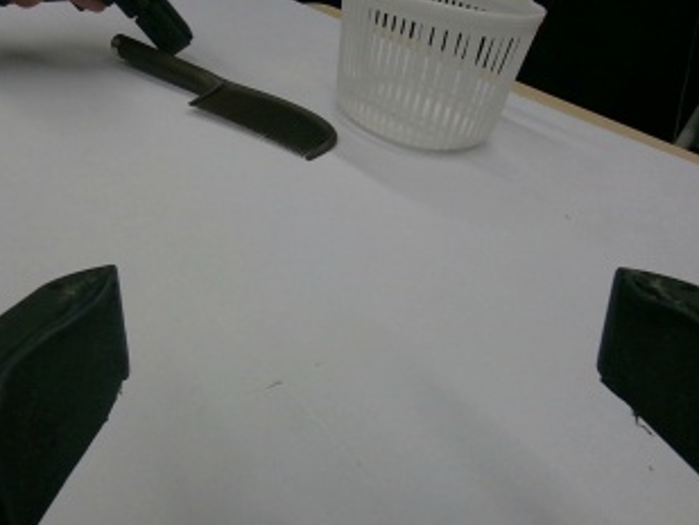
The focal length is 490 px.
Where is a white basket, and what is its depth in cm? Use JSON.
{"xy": [435, 35], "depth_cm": 29.8}
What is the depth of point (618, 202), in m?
0.32
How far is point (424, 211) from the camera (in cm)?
28.6
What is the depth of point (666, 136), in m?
1.63
